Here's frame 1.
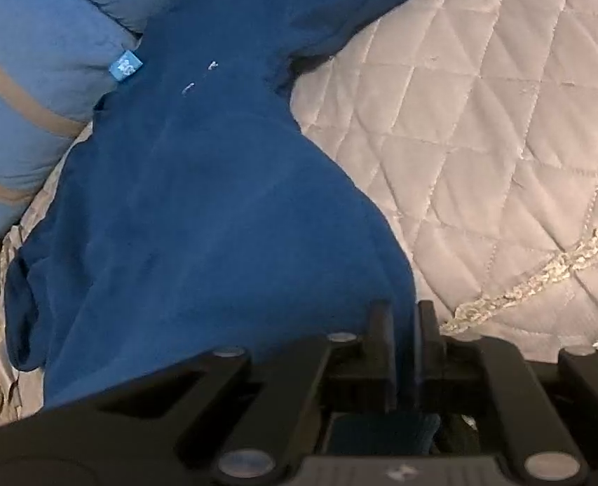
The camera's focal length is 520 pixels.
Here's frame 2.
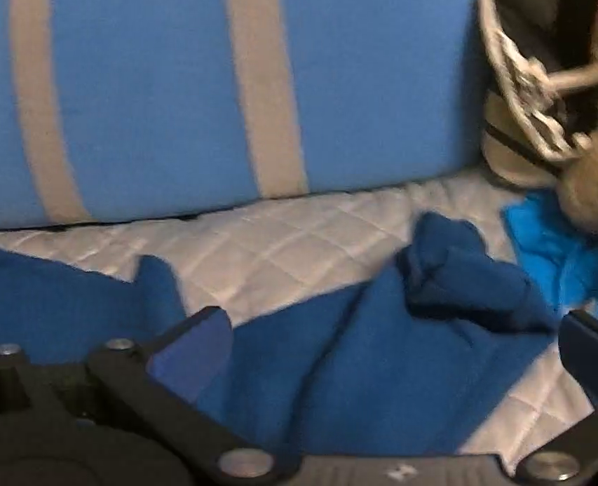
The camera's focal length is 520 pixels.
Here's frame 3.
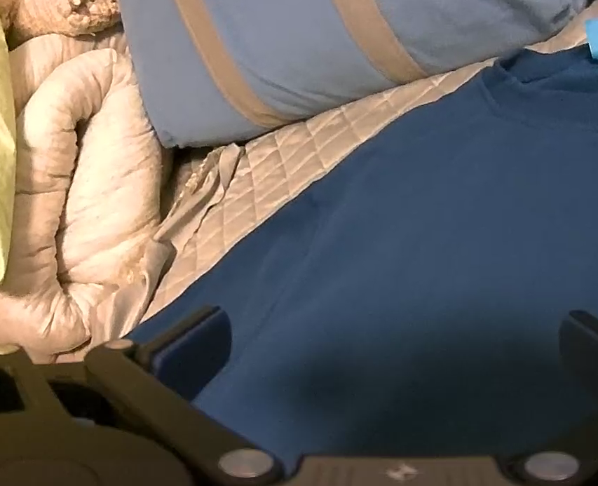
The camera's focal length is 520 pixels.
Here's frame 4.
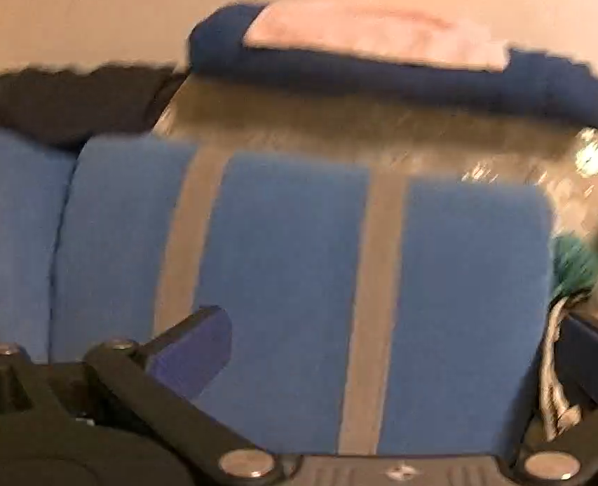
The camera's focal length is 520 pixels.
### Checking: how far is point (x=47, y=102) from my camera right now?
64.5 cm

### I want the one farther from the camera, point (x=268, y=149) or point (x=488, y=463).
point (x=268, y=149)

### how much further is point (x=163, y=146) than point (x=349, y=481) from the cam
53.2 cm

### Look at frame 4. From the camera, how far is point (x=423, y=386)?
50.7 cm

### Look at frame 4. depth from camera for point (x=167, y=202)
55.7 cm

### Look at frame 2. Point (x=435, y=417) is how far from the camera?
25.7 cm

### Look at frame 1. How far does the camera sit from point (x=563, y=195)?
23.3 cm

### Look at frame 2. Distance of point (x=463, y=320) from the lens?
29.6 cm

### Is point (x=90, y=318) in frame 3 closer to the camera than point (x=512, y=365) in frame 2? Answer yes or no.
no

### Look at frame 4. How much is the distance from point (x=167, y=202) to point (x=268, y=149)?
15.3 cm

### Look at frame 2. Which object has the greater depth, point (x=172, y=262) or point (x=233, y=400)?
point (x=172, y=262)

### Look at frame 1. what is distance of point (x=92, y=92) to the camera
70.8 cm

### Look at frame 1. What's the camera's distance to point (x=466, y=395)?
8.5 cm

